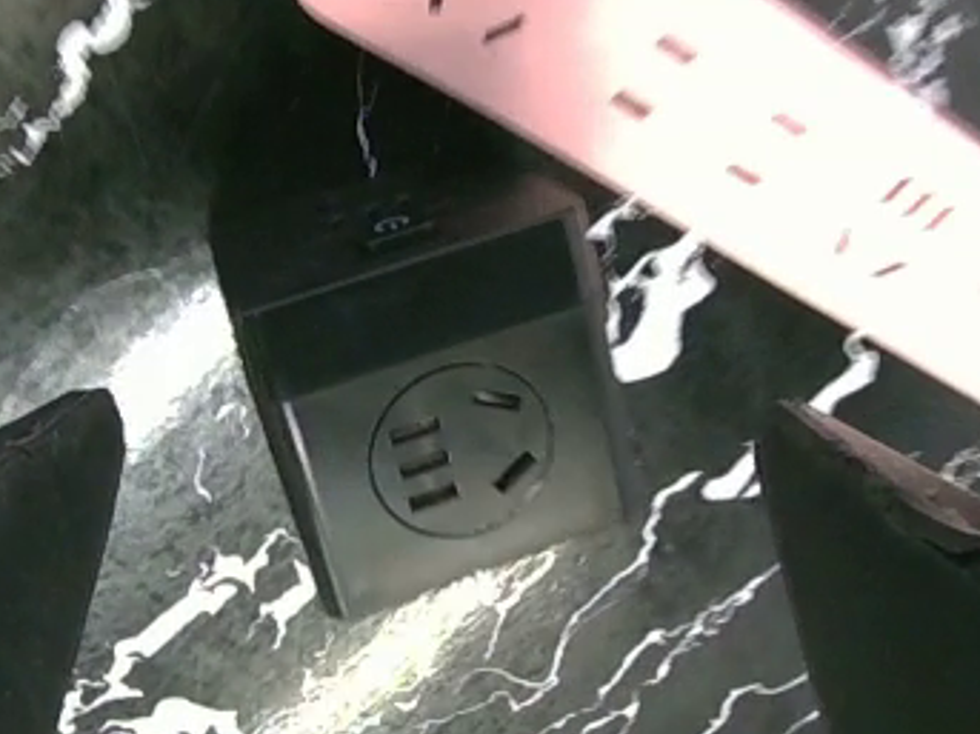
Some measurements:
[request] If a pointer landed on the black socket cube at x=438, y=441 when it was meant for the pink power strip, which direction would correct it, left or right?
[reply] Right
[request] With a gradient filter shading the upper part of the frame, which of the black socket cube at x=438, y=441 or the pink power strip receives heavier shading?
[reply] The pink power strip
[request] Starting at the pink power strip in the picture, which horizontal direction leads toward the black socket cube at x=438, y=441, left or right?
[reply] Left
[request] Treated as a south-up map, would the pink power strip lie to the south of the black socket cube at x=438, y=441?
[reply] Yes
